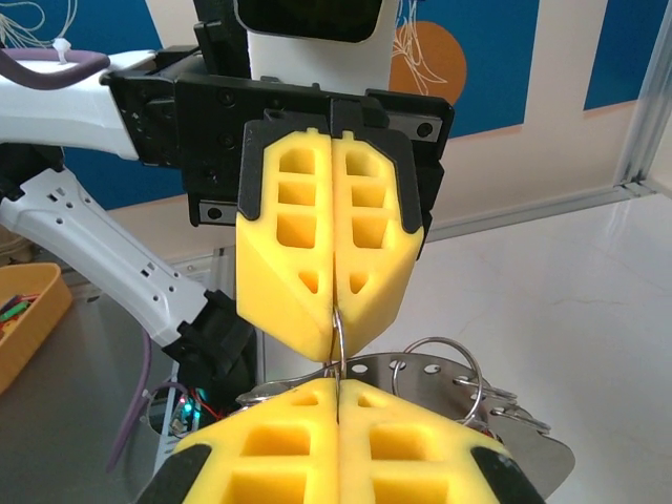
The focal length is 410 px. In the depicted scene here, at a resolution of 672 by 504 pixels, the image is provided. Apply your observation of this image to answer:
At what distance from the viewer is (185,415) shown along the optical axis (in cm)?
49.4

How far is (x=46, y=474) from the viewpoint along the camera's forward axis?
47.2 cm

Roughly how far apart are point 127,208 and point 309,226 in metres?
0.673

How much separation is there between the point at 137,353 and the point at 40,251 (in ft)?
1.366

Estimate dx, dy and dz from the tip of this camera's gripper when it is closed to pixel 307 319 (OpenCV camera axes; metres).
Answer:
(-0.008, -0.018, 0.002)

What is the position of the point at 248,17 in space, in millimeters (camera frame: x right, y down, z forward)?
(-28, -76, 133)

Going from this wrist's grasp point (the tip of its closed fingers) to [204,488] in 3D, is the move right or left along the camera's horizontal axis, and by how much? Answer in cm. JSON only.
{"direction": "left", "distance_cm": 1.9}

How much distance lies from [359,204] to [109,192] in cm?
66.5

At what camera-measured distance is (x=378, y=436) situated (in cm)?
7.1

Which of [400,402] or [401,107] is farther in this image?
[401,107]

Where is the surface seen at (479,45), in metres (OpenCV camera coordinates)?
(0.217, -0.308, 0.612)

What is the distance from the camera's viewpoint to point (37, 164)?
1.162 ft

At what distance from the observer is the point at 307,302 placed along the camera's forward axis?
0.095 m

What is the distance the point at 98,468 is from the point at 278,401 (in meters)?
0.518

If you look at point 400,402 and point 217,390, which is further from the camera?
point 217,390

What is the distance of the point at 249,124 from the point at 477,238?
62.1cm

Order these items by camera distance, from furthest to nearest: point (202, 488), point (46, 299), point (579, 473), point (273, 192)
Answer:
point (46, 299), point (579, 473), point (273, 192), point (202, 488)

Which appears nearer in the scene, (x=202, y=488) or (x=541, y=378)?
(x=202, y=488)

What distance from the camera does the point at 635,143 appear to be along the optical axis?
0.752 m

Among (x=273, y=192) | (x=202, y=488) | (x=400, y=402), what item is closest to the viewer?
(x=202, y=488)

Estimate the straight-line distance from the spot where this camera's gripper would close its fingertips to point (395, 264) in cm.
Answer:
3.6

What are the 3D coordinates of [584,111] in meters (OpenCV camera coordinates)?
(0.436, -0.244, 0.712)

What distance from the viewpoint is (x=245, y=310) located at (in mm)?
113

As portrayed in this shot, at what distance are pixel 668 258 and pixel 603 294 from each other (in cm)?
12.9

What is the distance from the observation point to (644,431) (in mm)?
415

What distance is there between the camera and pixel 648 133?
735mm

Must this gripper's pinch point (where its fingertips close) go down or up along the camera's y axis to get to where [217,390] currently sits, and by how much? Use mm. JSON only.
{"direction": "down", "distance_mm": 121}
